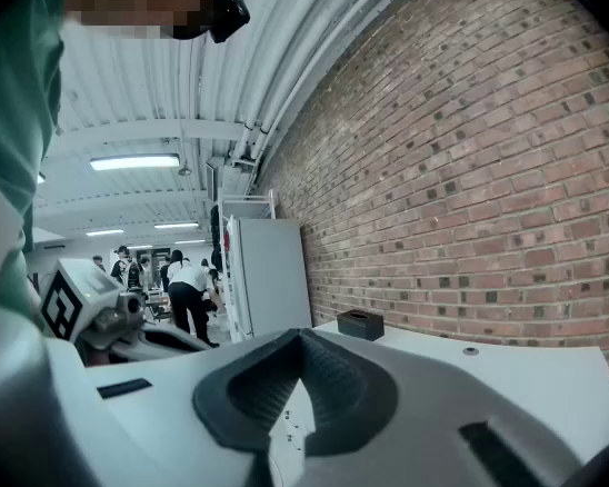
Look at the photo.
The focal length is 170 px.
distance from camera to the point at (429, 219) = 2 feet
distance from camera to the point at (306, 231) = 5 feet
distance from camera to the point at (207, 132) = 5 feet
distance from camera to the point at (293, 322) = 4 feet
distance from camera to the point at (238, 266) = 4 feet
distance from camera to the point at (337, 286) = 4 feet
